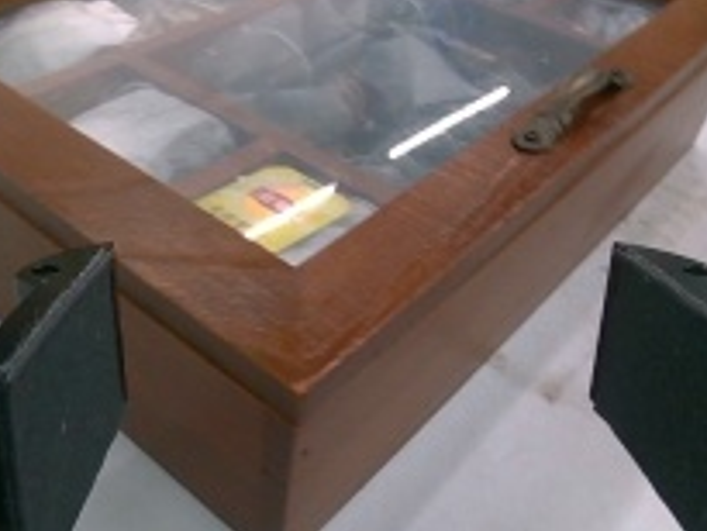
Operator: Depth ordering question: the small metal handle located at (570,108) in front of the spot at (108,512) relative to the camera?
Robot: No
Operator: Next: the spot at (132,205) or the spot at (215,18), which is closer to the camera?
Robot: The spot at (132,205)
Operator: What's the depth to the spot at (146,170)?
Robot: 0.181 meters
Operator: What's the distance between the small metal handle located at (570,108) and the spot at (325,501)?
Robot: 0.120 meters
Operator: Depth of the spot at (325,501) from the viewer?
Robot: 0.162 meters
